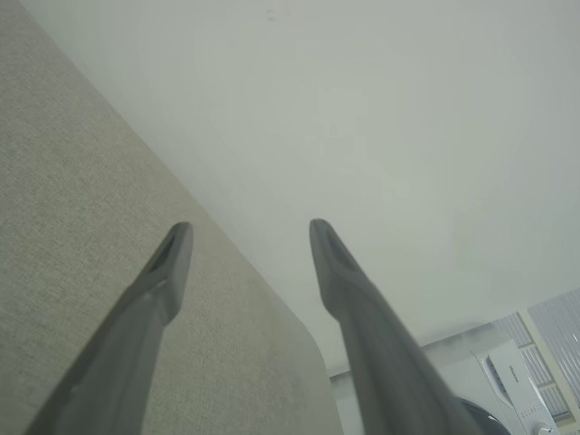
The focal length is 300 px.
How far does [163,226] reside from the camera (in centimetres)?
33.2

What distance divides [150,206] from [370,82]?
0.489m

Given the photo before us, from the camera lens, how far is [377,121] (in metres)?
0.645

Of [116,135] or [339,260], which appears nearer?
[339,260]

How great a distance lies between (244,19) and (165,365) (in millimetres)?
529

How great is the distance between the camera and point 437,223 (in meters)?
0.856

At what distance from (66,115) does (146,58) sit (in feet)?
0.961

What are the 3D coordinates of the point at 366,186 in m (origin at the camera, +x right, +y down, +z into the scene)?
(0.185, -0.077, 0.739)

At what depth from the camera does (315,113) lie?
60.9cm

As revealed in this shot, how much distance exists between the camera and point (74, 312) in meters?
0.189

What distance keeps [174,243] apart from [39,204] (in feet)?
0.600

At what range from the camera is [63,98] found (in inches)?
10.86

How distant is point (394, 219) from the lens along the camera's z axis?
820 millimetres

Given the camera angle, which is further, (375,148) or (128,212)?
(375,148)

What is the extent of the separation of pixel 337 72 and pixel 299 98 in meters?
0.085

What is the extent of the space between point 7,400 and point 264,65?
56.2 centimetres

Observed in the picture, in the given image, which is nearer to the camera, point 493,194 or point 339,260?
point 339,260

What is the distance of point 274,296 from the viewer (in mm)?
583

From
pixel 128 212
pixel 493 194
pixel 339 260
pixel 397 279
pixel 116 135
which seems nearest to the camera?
pixel 339 260

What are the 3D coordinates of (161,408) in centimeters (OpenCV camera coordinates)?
(-10.0, 14.8, 22.2)

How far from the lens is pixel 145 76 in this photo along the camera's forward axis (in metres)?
0.508

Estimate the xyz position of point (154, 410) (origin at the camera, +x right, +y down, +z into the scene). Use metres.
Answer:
(-0.102, 0.147, 0.215)

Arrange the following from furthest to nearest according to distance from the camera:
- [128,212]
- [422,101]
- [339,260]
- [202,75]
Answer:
[422,101]
[202,75]
[128,212]
[339,260]
